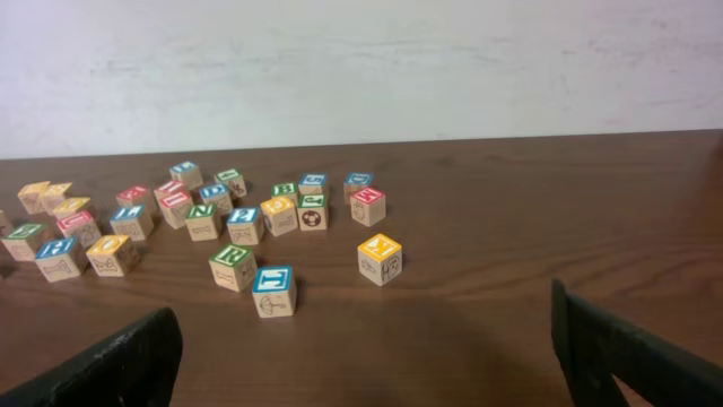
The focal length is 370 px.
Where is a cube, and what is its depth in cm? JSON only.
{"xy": [380, 250], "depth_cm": 33.3}
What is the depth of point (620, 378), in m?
0.07
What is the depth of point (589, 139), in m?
0.59
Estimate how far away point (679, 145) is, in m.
0.55
